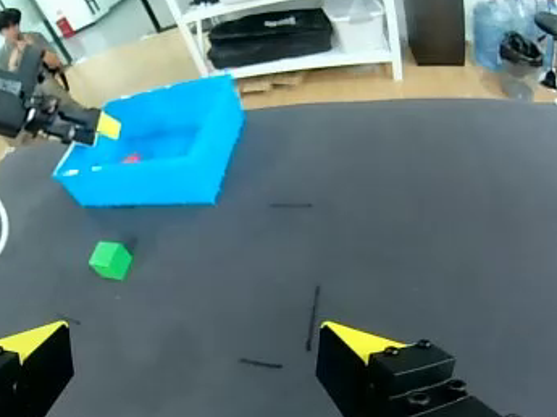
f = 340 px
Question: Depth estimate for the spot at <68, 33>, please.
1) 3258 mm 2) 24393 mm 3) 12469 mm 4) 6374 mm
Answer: 1

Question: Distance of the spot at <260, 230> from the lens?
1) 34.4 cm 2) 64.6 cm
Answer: 1

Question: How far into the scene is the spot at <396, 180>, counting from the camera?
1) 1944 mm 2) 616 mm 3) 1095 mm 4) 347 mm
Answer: 4

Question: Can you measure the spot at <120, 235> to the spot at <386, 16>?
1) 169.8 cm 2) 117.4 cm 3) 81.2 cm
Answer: 1

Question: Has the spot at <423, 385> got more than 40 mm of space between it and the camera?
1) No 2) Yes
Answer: 2

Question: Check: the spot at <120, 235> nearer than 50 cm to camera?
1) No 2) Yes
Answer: 2

